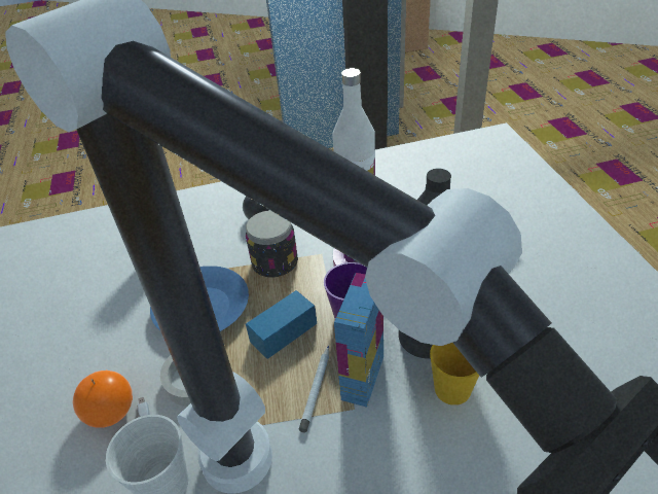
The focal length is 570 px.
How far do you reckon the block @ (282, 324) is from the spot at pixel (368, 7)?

Approx. 54.0 inches

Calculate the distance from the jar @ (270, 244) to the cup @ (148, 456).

Approx. 15.0 inches

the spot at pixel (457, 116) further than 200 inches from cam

No

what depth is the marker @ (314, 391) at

Approx. 32.6 inches

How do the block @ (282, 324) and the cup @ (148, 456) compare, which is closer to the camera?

The cup

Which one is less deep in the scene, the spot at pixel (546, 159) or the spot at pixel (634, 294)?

The spot at pixel (634, 294)

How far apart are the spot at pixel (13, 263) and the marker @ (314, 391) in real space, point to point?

Approx. 26.4 inches

